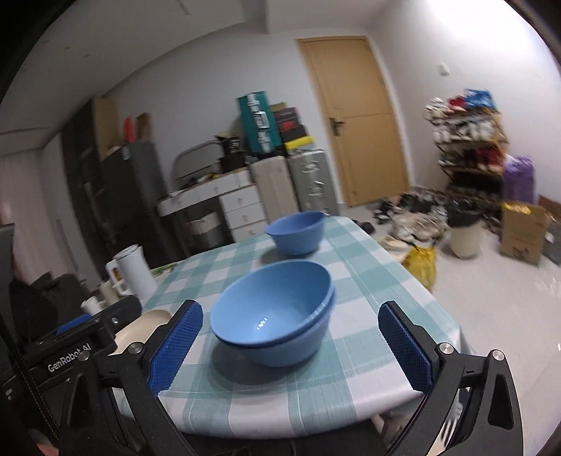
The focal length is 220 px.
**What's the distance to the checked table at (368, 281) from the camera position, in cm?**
38.3 centimeters

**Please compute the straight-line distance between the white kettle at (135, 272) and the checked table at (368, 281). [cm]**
85.8 centimeters

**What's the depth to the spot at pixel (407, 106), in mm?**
1763 millimeters

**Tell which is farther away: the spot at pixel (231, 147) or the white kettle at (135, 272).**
the spot at pixel (231, 147)

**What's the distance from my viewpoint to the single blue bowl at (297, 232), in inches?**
19.4 inches

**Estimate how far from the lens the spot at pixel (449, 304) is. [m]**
0.718 meters

